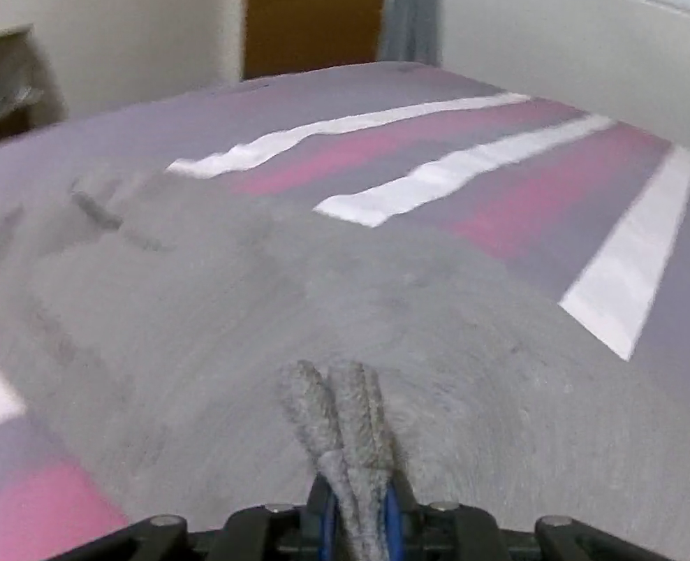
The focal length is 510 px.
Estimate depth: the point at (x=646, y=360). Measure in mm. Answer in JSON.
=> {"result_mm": 267}
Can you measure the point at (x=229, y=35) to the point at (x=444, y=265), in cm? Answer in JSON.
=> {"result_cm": 255.9}
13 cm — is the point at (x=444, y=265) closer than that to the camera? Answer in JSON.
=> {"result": false}
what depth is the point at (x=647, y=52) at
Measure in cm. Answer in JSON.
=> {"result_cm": 148.9}
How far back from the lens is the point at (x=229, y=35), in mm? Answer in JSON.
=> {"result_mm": 2432}
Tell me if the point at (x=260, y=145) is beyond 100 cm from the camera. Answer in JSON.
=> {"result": false}
